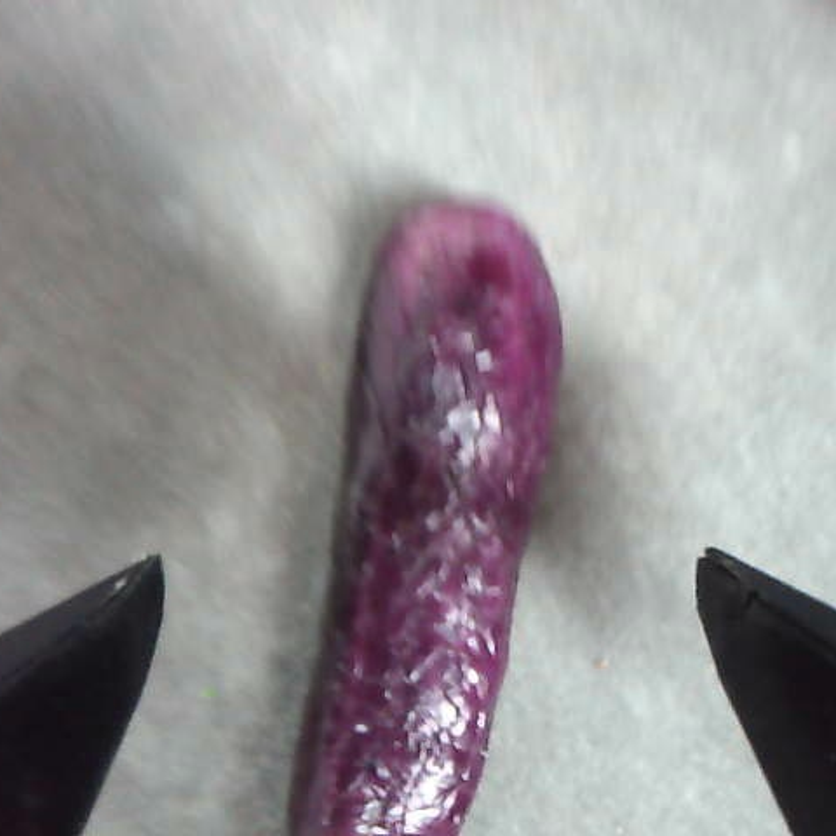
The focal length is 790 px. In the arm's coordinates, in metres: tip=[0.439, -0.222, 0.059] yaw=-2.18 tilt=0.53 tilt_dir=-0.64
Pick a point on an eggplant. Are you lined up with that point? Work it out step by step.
Eggplant: pixel (446, 559)
Spot straight below the gripper: (431, 576)
Error right in the picture ≈ 0.004 m
Error up in the picture ≈ 0.004 m
Picture right, in the arm's axes = (cos(yaw), sin(yaw)) = (cos(-2.18), sin(-2.18)) = (-0.572, -0.820)
Picture up, in the arm's axes = (-sin(yaw), cos(yaw)) = (0.820, -0.572)
Move = error right × picture right + error up × picture up = 0.004 × (-0.572, -0.820) + 0.004 × (0.820, -0.572) = (0.001, -0.006) m
New position = tip + move = (0.439, -0.222) + (0.001, -0.006) = (0.440, -0.228) m
Length of the move = √(0.001² + (-0.006)²) = 0.006 m
Lined up (within 0.02 m)? 0.006 < 0.02, so yes
